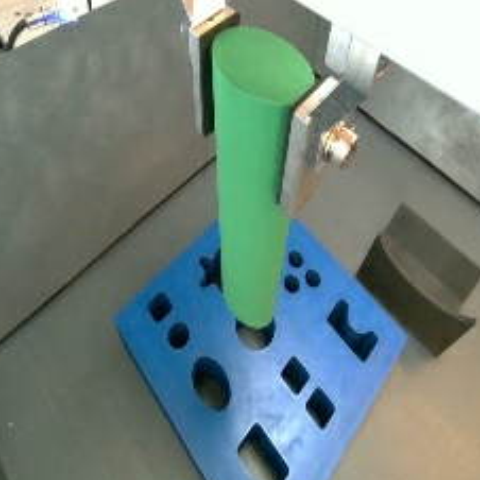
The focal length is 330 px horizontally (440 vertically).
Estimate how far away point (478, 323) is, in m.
0.429
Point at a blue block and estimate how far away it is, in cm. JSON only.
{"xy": [296, 402], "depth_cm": 32.4}
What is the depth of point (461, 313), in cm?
43.4
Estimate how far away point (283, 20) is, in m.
0.600
